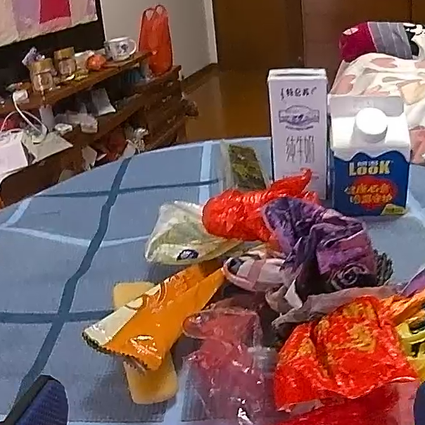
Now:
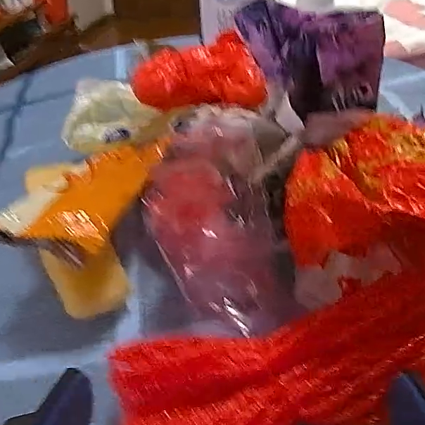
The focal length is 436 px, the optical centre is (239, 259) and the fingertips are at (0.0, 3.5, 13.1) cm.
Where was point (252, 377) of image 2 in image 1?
out of view
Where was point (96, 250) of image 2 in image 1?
[155, 366]
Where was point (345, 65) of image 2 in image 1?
[338, 261]
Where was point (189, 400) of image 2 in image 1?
out of view
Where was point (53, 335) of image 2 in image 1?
[121, 411]
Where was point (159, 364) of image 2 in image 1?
out of view
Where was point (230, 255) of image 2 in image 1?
[244, 383]
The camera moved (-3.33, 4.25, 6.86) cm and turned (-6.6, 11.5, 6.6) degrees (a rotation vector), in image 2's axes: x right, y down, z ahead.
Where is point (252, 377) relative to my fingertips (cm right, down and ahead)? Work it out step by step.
Match in image 1: out of view, so can't triangulate
Depth ~ 11.9 cm
Right of the camera = (x - centre x) * depth / focal length = (252 - 239) * 11.9 / 436 = 0.4 cm
Down from the camera = (y - centre y) * depth / focal length = (377 - 259) * 11.9 / 436 = 3.2 cm
From the fingertips = (right, down, depth) - fingertips = (0.4, 3.2, 11.9) - (0.0, 3.5, 13.1) = (0.4, -0.3, -1.2) cm
Between the fingers? yes
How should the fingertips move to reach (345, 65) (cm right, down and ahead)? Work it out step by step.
Match in image 1: (338, 261)
Lens distortion: too large to triangulate
Depth ~ 14.3 cm
Right of the camera ~ 3.8 cm
Down from the camera ~ -7.0 cm
From the fingertips = (right, down, depth) - fingertips = (3.8, -7.0, 14.3) - (0.0, 3.5, 13.1) = (3.8, -10.5, 1.2) cm
Between the fingers? no
